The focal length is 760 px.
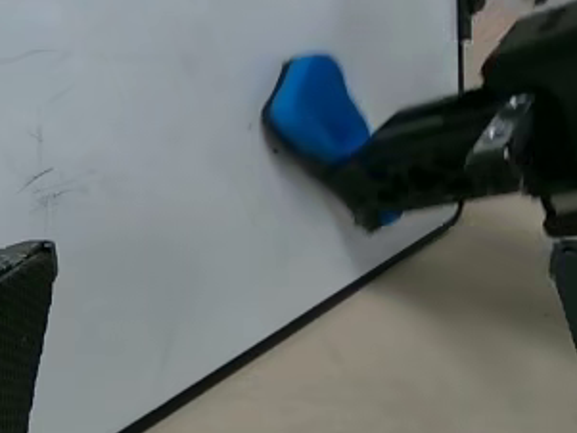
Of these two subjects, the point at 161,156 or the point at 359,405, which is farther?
the point at 359,405

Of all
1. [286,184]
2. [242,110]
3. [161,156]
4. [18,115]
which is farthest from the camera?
[286,184]

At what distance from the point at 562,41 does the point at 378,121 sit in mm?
93

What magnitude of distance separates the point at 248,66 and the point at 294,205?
5.4cm

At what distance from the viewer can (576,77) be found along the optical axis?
0.200m

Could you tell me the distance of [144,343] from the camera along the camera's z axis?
0.221 meters

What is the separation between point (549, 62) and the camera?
205 millimetres

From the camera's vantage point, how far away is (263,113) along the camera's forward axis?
240 mm

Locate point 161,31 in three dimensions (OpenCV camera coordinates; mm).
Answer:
(-35, -51, 203)

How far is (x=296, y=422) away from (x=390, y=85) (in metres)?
0.129

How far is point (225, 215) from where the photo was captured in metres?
0.236

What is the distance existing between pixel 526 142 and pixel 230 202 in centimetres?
8.9

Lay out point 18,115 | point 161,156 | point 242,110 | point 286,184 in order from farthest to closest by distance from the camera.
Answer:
point 286,184 > point 242,110 > point 161,156 > point 18,115

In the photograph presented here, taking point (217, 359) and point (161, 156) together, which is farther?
point (217, 359)

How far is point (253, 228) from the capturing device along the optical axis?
0.247 metres

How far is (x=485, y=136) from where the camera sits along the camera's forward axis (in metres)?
0.197

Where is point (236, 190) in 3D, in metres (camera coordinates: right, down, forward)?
(-0.017, -0.008, 0.237)

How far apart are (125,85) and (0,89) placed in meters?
0.036

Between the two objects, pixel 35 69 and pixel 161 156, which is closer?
pixel 35 69

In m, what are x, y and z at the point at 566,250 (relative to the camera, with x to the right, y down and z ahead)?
(0.038, 0.005, 0.106)

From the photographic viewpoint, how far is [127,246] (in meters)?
0.209

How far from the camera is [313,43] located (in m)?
0.251

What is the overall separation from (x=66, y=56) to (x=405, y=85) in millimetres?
152
